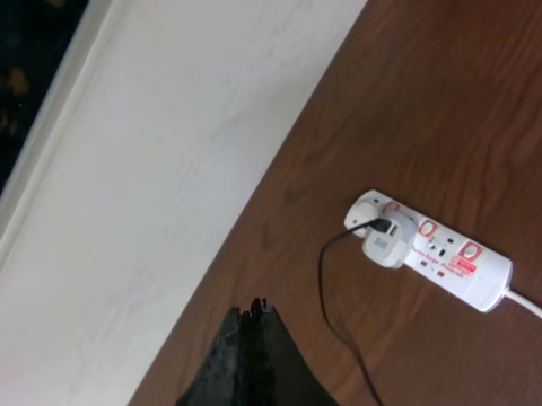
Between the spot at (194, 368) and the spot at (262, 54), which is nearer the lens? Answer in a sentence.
Of the spot at (262, 54) and the spot at (194, 368), the lower depth value goes to the spot at (262, 54).
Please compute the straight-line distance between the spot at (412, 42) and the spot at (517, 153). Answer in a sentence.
The distance of the spot at (412, 42) from the spot at (517, 153) is about 24.0 centimetres.
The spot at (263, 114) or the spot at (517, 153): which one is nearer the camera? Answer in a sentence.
Of the spot at (263, 114) and the spot at (517, 153), the one in front from the camera's view is the spot at (517, 153).
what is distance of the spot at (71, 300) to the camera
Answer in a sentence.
Looking through the camera, the spot at (71, 300) is about 57.0 centimetres away.
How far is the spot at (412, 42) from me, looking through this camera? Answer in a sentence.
The photo places the spot at (412, 42) at a depth of 58.4 centimetres.
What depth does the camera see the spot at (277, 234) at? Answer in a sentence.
Seen from the camera, the spot at (277, 234) lies at a depth of 64.8 centimetres.
